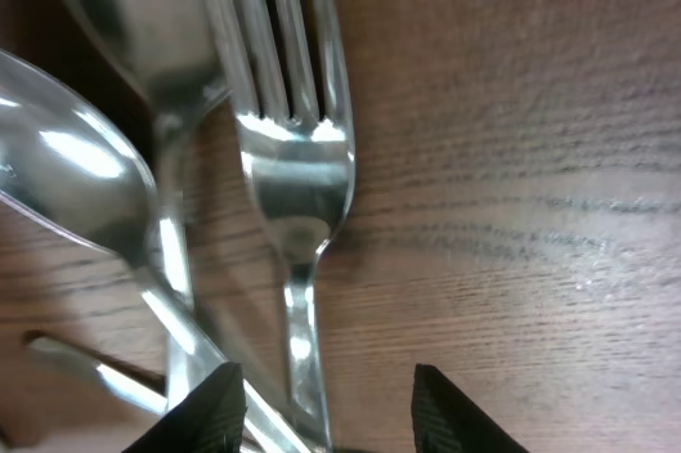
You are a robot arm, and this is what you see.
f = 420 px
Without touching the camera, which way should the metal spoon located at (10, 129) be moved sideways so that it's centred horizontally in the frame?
right
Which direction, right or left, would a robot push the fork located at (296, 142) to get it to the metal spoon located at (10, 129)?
left
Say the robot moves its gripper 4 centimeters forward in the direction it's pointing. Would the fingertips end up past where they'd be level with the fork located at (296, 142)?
Yes.
